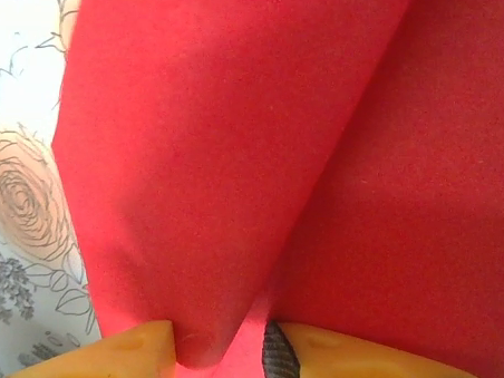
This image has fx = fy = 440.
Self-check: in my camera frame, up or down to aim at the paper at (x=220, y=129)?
Up, in the image.
